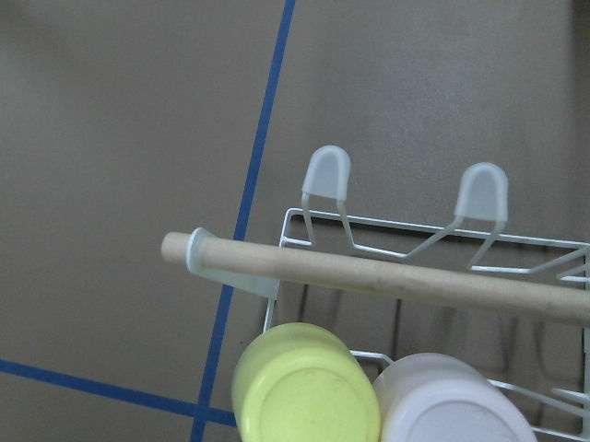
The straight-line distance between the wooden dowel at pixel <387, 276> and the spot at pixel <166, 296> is 25.0 cm.
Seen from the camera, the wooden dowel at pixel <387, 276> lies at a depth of 16.2 cm.
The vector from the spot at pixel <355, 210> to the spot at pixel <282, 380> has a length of 20.1 cm.
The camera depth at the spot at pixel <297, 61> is 39.8 cm.
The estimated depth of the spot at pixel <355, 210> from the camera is 35.1 cm.
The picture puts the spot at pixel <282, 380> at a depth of 17.2 cm.
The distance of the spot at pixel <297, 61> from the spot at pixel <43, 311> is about 32.2 cm.
